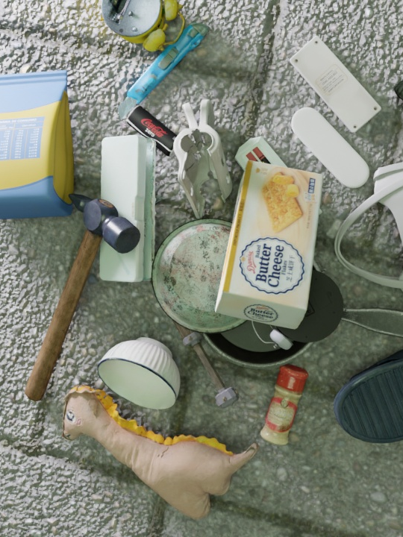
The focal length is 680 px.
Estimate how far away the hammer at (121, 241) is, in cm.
95.4
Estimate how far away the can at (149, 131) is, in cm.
96.2
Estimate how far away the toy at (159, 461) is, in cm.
96.6
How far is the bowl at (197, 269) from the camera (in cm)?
90.4
